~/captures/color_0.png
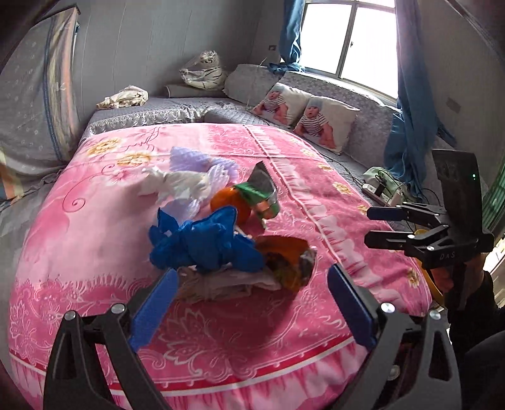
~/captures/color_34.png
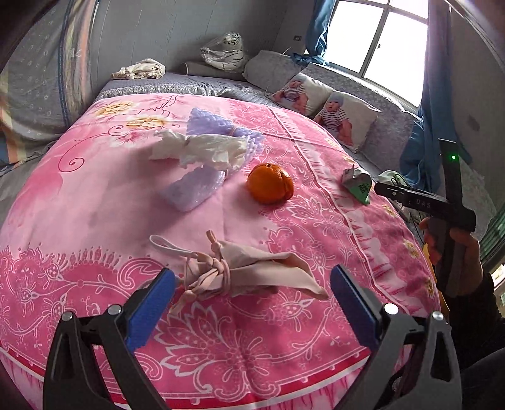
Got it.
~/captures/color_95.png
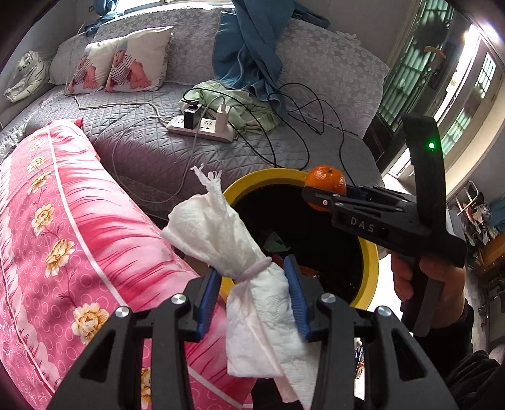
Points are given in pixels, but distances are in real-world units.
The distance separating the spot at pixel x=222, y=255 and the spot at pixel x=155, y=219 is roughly 24 inches.
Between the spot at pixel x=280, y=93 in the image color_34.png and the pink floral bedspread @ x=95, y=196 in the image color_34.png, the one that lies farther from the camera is the spot at pixel x=280, y=93 in the image color_34.png.
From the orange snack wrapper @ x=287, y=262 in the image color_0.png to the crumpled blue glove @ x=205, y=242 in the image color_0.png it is 3 inches.
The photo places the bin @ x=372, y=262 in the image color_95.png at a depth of 11 inches.
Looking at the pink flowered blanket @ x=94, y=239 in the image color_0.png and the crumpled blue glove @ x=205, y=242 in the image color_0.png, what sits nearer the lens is the crumpled blue glove.
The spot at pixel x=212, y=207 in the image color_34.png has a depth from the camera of 8 inches.
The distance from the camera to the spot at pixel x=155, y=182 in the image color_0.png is 10 inches.
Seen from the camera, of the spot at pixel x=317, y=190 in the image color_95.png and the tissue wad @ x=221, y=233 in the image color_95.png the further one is the spot at pixel x=317, y=190 in the image color_95.png.
